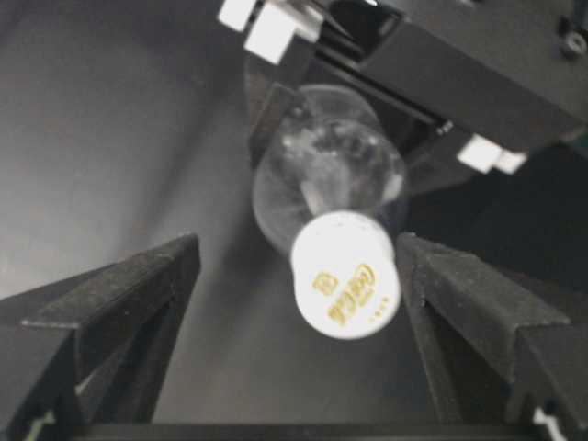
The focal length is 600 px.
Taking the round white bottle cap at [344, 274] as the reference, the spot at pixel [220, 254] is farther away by twenty centimetres.
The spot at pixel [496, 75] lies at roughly fifteen centimetres from the camera.
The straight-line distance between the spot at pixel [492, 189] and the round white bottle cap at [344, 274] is twenty-two centimetres.
